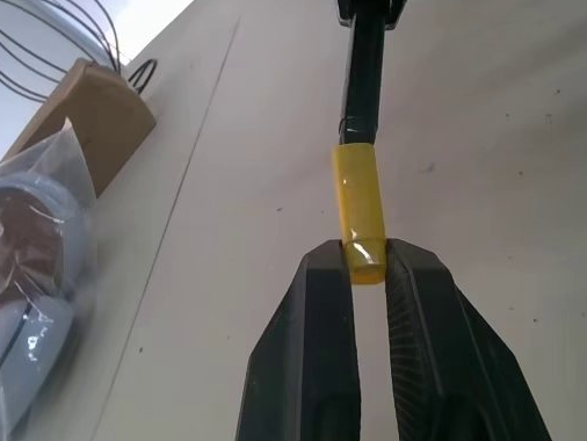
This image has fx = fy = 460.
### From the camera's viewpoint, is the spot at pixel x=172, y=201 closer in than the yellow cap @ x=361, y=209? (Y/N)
N

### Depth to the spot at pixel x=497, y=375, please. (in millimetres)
60

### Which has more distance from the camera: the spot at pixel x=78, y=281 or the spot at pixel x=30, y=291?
spot at pixel x=78, y=281

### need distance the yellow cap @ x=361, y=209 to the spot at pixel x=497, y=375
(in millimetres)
47

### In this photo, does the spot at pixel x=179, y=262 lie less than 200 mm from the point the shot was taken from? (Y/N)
N

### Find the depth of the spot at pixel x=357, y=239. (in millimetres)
96

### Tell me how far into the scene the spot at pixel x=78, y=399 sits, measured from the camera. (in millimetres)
292

